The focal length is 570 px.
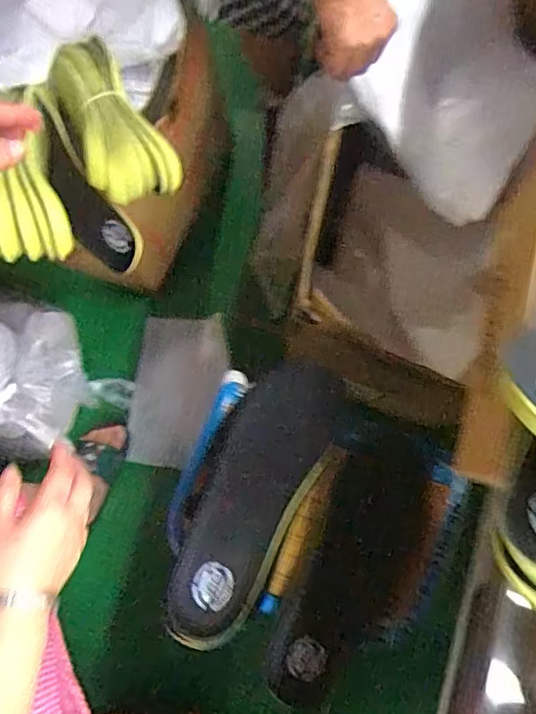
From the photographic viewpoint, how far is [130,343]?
1.21 meters

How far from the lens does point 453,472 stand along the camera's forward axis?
669 millimetres

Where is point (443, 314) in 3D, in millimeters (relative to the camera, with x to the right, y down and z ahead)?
(271, -66, 879)

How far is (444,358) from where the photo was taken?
0.90 m

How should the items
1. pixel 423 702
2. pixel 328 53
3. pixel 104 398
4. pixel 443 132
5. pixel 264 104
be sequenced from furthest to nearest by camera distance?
pixel 104 398 → pixel 264 104 → pixel 443 132 → pixel 328 53 → pixel 423 702

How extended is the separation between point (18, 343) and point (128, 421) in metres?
0.31

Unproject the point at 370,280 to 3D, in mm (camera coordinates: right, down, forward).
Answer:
(166, -124, 920)

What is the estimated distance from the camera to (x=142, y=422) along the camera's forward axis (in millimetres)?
1177

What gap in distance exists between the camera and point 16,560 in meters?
0.39

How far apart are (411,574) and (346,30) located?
608 mm

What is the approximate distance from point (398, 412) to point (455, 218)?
0.31m

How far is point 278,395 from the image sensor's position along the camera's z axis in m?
0.74

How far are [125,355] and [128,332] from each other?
0.05 metres

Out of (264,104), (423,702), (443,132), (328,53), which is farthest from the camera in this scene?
(264,104)

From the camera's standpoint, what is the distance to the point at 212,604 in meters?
0.55

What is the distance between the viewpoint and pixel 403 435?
696mm

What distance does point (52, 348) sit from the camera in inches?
39.01

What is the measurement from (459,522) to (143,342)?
30.66 inches

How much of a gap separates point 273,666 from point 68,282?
0.88 m

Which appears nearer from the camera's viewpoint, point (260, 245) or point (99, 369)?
point (260, 245)

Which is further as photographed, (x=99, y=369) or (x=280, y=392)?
(x=99, y=369)

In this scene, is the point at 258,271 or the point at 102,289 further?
the point at 102,289

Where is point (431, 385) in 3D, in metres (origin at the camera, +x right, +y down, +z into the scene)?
(0.200, 0.035, 0.696)
